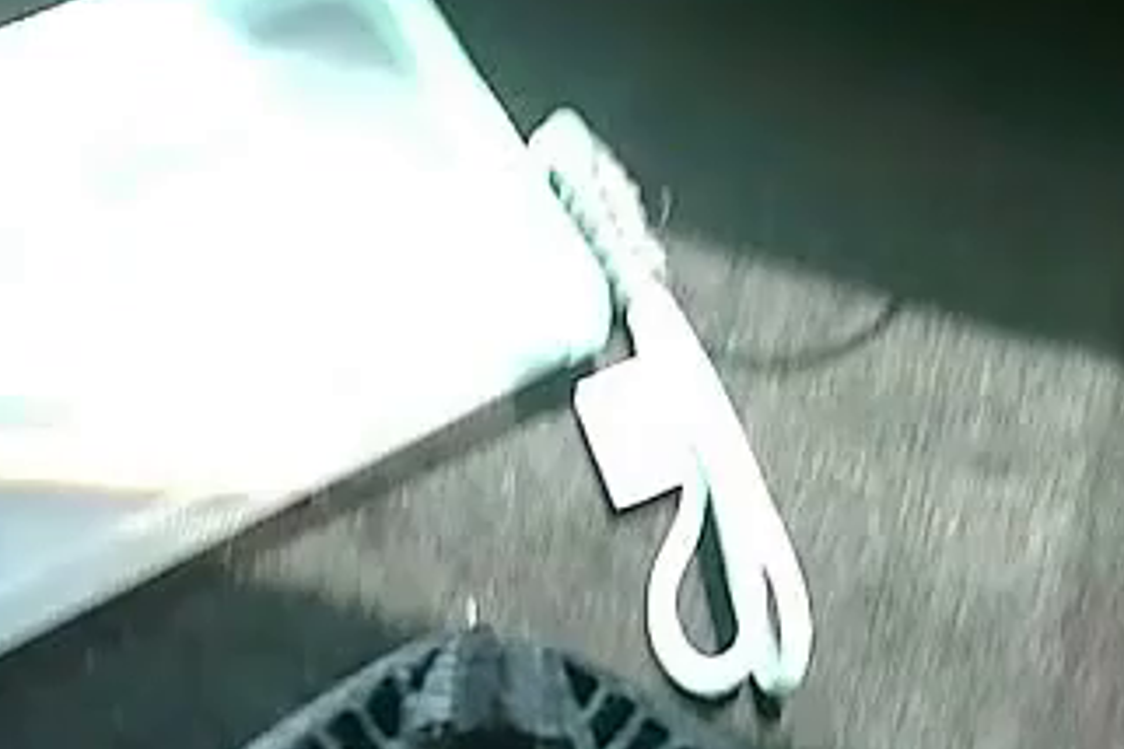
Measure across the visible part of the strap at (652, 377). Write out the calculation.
True size ≈ 15.2 cm
Edge pixels: (569, 115), (754, 695)
Size in the image = √((754 - 569)² + (695 - 115)²) = 609 px
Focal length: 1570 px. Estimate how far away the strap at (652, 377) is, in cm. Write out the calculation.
Depth = focal length × true size / size in the image = 1570 × 15.2 / 609 = 39.2 cm
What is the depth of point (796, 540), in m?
0.368
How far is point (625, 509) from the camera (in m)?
0.366
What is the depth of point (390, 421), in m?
0.368
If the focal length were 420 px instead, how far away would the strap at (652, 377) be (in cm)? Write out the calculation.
Depth = focal length × true size / size in the image = 420 × 15.2 / 609 = 10.5 cm
